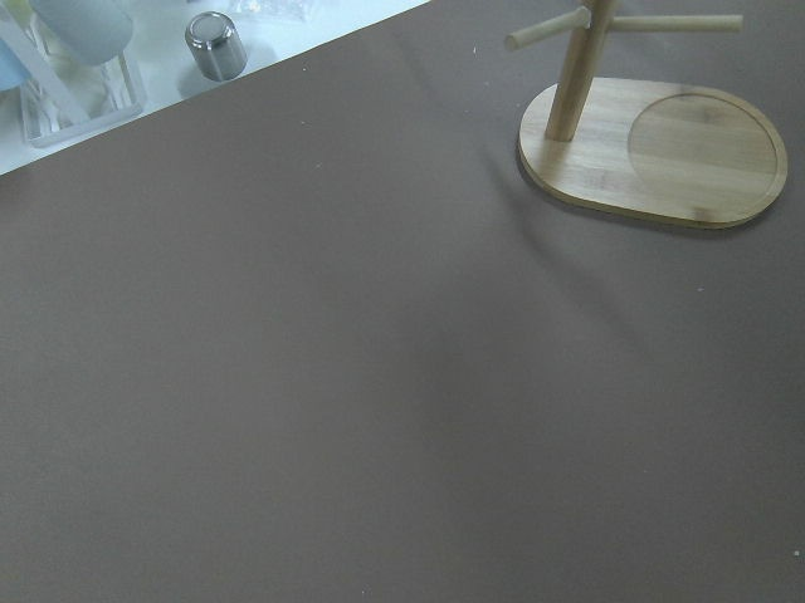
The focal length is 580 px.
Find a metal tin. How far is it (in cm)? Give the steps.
Pixel: (210, 34)
Edges: (193, 57), (237, 35)
Size in pixels = sqrt((237 - 193)**2 + (57 - 35)**2) = 49 px
True size ~ 5.5 cm
Distance = focal length * true size / size in pixels = 580 * 5.5 / 49 = 65.1 cm
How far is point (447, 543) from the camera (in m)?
0.390
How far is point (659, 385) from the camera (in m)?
0.423
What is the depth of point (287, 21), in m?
0.709
